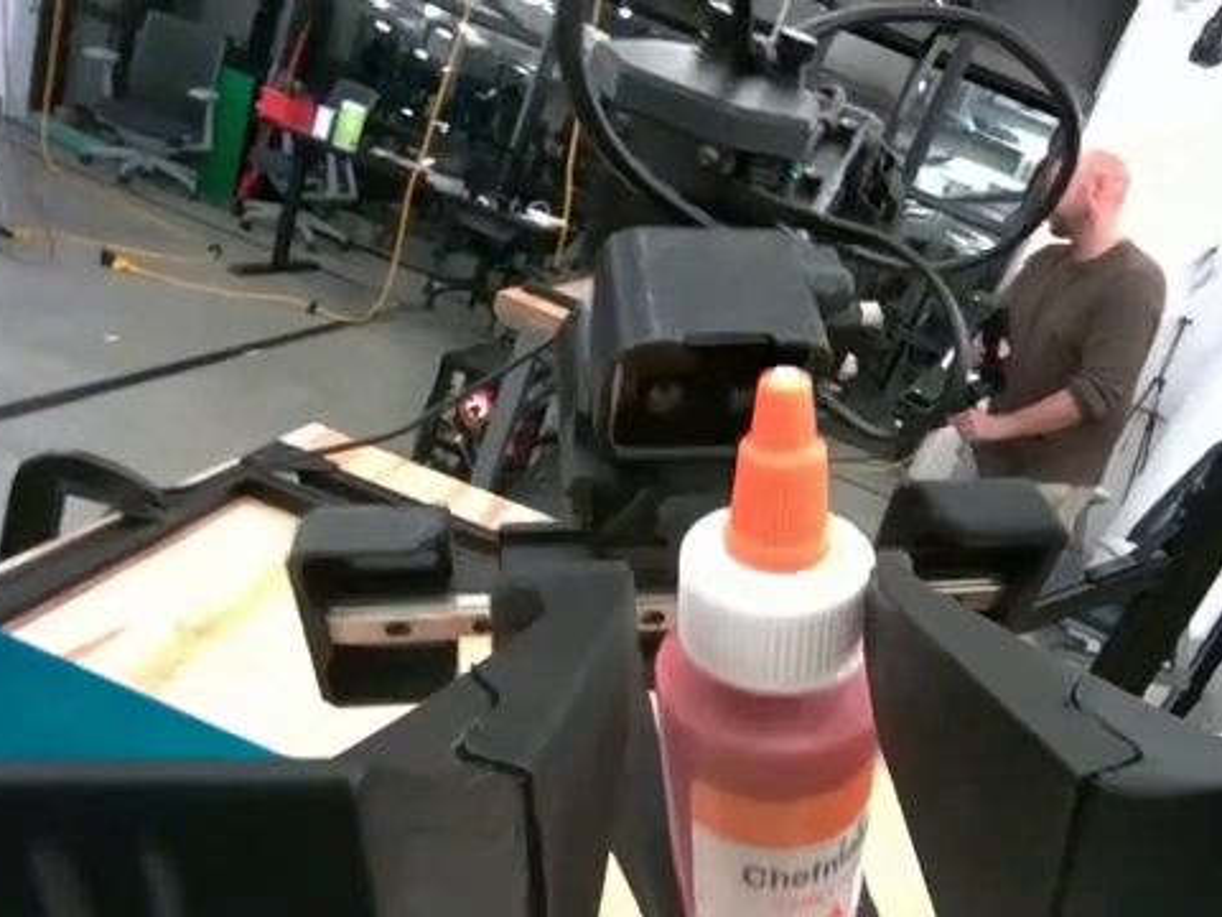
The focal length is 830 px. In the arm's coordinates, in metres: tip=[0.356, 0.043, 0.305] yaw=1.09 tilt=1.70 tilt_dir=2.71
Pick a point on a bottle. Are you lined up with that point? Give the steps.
Bottle: at (762, 678)
Spot straight below the gripper: (700, 741)
Error right in the picture: about 0.002 m
Error up in the picture: about -0.009 m, ignoring height (the point only appears above the landing spot because of the viewpoint)
Picture right, in the arm's axes = (cos(yaw), sin(yaw)) = (cos(1.09), sin(1.09)) = (0.462, 0.887)
Picture up, in the arm's axes = (-sin(yaw), cos(yaw)) = (-0.887, 0.462)
Move = error right * picture right + error up * picture up = 0.002 * (0.462, 0.887) + (-0.009) * (-0.887, 0.462) = (0.009, -0.002) m
New position = tip + move = (0.356, 0.043) + (0.009, -0.002) = (0.365, 0.041) m
Distance to move = sqrt(0.009^2 + (-0.002)^2) = 0.009 m
Lined up (within 0.02 m)? 0.009 < 0.02, so yes
